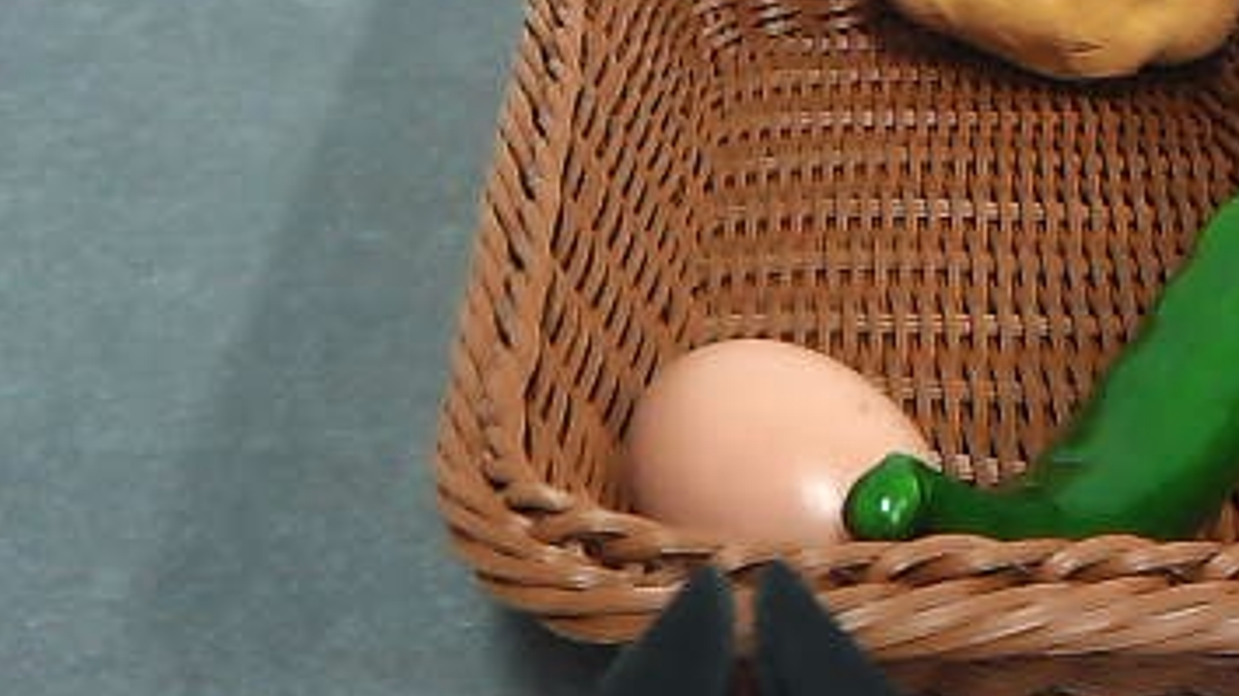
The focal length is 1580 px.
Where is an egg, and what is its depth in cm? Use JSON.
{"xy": [754, 431], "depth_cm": 24.4}
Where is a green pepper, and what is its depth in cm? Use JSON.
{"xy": [1233, 344], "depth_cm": 27.8}
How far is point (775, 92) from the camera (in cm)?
41.3
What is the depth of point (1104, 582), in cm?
20.3
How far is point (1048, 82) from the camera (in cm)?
41.5
